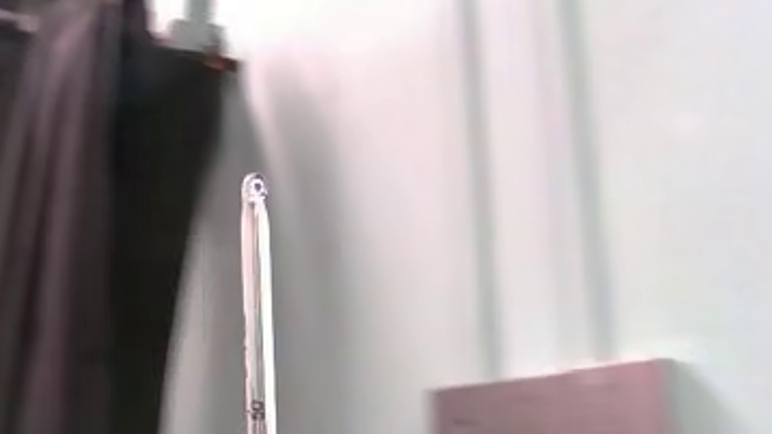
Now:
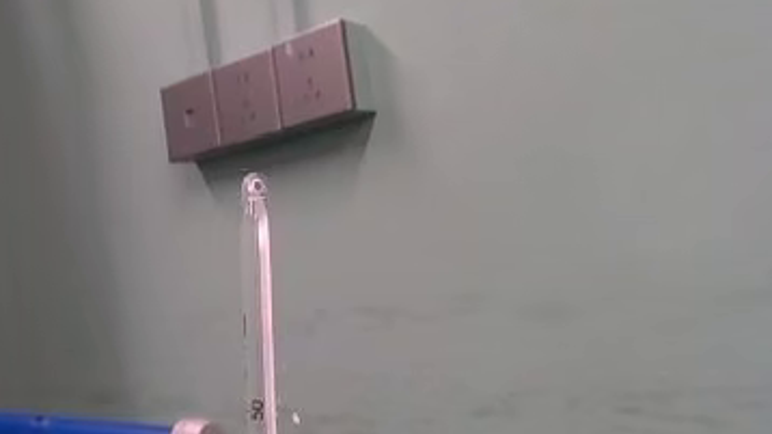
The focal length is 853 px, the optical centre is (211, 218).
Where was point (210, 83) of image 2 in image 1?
[485, 395]
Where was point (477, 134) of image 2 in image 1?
out of view
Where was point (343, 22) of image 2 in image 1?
[664, 361]
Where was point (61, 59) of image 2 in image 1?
[317, 330]
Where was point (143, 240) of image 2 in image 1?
out of view
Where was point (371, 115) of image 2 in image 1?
out of view
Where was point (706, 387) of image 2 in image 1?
out of view
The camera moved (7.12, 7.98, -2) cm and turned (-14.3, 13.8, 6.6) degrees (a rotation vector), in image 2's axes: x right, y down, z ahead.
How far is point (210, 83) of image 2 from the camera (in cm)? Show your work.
Same point in image 1: (485, 395)
Lens distortion: small
Corrected for the turn = (485, 395) rotated by (14.3, -13.8, -6.6) degrees = (273, 157)
Shift in y = 157 - 83 = 74 px
Pixels from centre = 157 - 218 = -61 px
Depth = (focal length * move down - pixels from centre * move ahead) / shift = (853 * 7.98 - (-61) * (-2)) / 74 = (6806.94 - 122) / 74 = 6684.94 / 74 = 90.3 cm
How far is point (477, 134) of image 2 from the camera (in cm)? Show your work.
Same point in image 1: out of view, so can't triangulate
Depth ~ 73.2 cm
